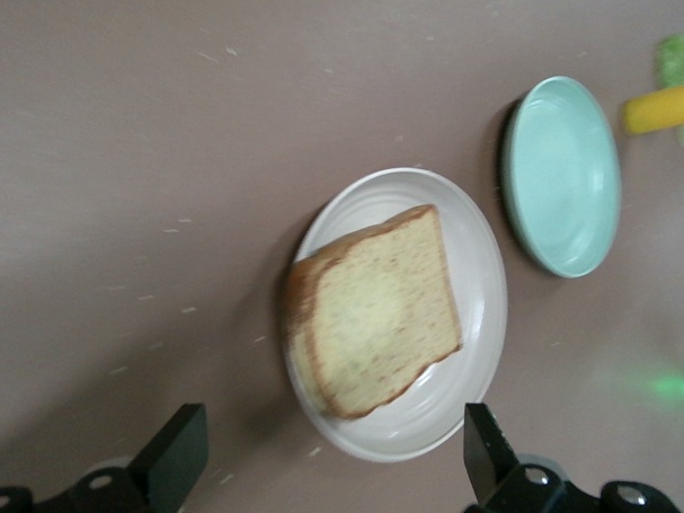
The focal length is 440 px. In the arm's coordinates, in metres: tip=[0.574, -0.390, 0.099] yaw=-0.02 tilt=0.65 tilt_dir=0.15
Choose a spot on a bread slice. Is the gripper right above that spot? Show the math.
Bread slice: pixel (372, 304)
Going straight down, the gripper lands at: (231, 357)
Offset right in the picture ≈ 0.079 m
Offset up in the picture ≈ 0.027 m
Picture right, in the arm's axes = (cos(yaw), sin(yaw)) = (cos(-0.02), sin(-0.02)) = (1.000, -0.020)
Picture up, in the arm's axes = (-sin(yaw), cos(yaw)) = (0.020, 1.000)
Move = offset right · picture right + offset up · picture up = 0.079 · (1.000, -0.020) + 0.027 · (0.020, 1.000) = (0.080, 0.025) m
Target = tip + move = (0.574, -0.390) + (0.080, 0.025) = (0.654, -0.365) m
Distance to move = √(0.080² + 0.025²) = 0.084 m
Lined up (within 0.02 m)? 0.084 ≥ 0.02, so no
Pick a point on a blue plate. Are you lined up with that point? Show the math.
Blue plate: pixel (561, 179)
Going straight down, the gripper lands at: (231, 357)
Offset right in the picture ≈ 0.358 m
Offset up in the picture ≈ 0.133 m
Picture right, in the arm's axes = (cos(yaw), sin(yaw)) = (cos(-0.02), sin(-0.02)) = (1.000, -0.020)
Picture up, in the arm's axes = (-sin(yaw), cos(yaw)) = (0.020, 1.000)
Move = offset right · picture right + offset up · picture up = 0.358 · (1.000, -0.020) + 0.133 · (0.020, 1.000) = (0.361, 0.126) m
Target = tip + move = (0.574, -0.390) + (0.361, 0.126) = (0.935, -0.264) m
Distance to move = √(0.361² + 0.126²) = 0.382 m
Lined up (within 0.02 m)? 0.382 ≥ 0.02, so no
